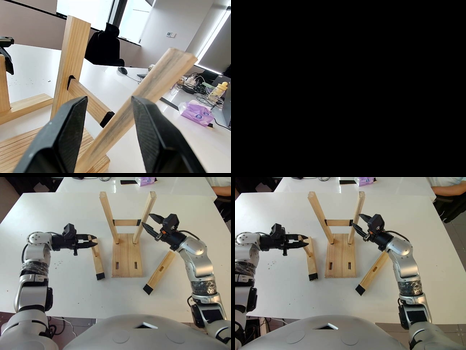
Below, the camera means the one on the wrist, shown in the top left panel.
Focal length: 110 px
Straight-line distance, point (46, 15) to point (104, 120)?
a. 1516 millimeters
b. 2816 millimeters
a. 1516 millimeters
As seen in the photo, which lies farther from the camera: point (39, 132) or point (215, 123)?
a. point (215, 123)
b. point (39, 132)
a. point (215, 123)
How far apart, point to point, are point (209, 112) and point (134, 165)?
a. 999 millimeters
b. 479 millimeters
b. 479 millimeters
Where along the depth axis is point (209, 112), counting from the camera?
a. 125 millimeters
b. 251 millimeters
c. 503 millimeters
c. 503 millimeters
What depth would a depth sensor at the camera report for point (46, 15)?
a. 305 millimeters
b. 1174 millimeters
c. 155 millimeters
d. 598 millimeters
b. 1174 millimeters
